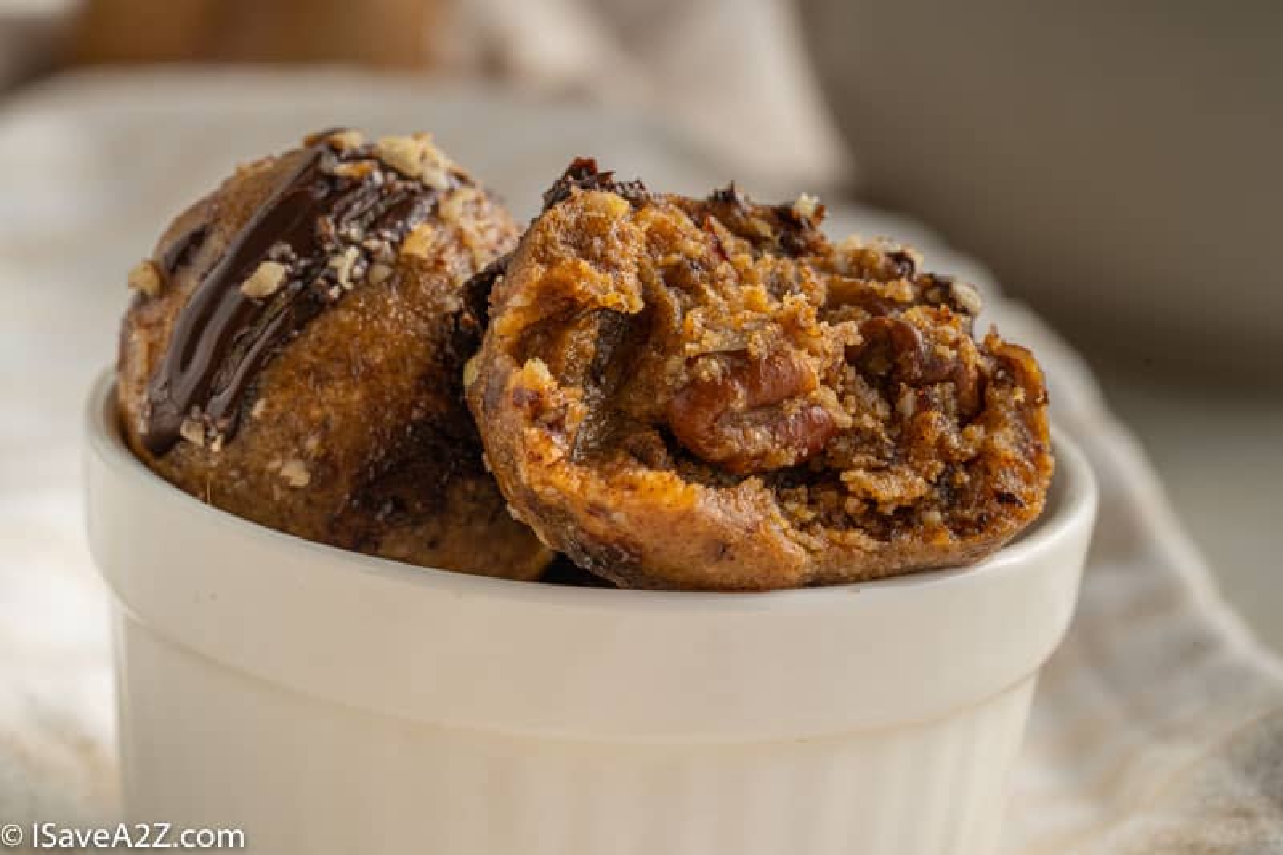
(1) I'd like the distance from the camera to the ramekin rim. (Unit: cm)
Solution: The camera sees the ramekin rim at a depth of 17.0cm.
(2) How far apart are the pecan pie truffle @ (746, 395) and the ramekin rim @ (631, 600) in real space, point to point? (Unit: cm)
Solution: In the real scene, the pecan pie truffle @ (746, 395) and the ramekin rim @ (631, 600) are separated by 1.6cm, point to point.
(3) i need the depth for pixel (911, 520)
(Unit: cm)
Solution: The range from the camera to pixel (911, 520) is 17.6cm.
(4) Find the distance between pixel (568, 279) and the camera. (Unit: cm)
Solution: The range from the camera to pixel (568, 279) is 16.8cm.
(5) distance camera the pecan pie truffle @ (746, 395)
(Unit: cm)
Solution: Measured from the camera, the pecan pie truffle @ (746, 395) is 17.1cm away.
